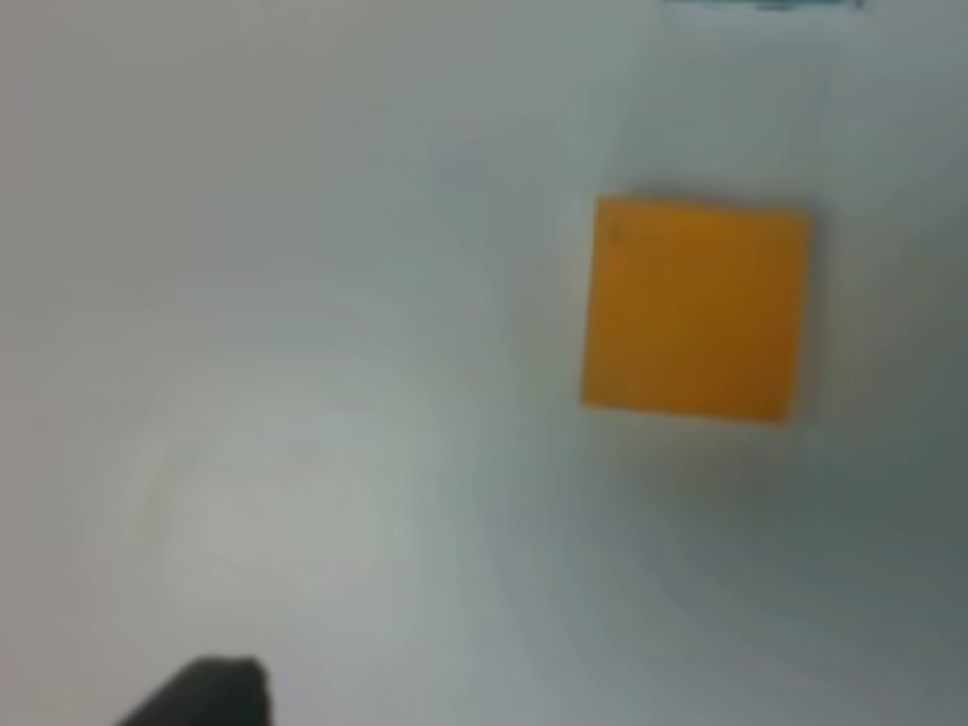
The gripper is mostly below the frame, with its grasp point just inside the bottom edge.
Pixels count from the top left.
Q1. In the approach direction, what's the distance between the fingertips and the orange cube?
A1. 5.7 inches

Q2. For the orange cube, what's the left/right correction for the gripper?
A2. Right: 0.5 inches

